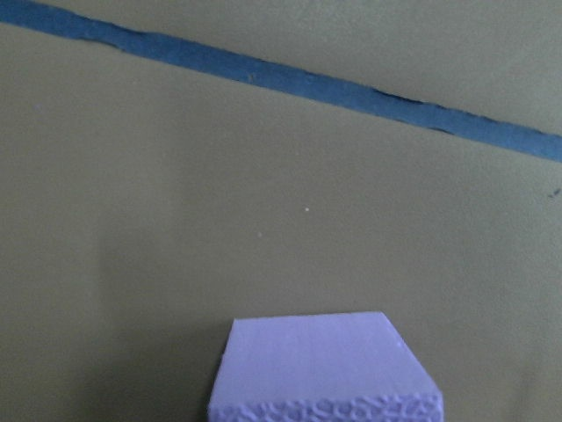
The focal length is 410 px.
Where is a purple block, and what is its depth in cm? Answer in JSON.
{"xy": [336, 367], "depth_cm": 11.7}
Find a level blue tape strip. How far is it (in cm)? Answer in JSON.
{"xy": [55, 21], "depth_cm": 14.9}
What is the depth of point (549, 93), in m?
0.161
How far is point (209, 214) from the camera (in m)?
0.158
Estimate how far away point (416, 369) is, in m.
0.112
